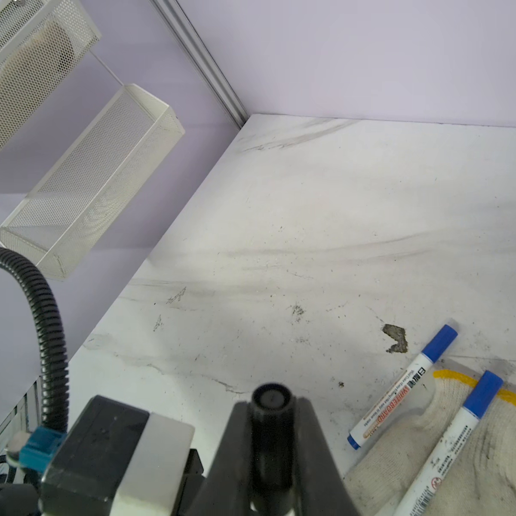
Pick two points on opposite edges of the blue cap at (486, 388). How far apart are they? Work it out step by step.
Actual size ~ 3.4 cm
Endpoints: (471, 412), (496, 374)
Size in pixels = sqrt((496 - 471)**2 + (412 - 374)**2) = 45 px
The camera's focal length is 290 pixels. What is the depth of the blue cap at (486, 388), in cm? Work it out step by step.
Distance from the camera = focal length * actual size / size in pixels = 290 * 3.4 / 45 = 21.9 cm
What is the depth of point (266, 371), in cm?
35.8
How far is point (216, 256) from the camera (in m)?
0.516
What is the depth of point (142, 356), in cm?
49.2
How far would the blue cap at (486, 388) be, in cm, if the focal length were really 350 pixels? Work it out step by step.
Distance from the camera = focal length * actual size / size in pixels = 350 * 3.4 / 45 = 26.4 cm
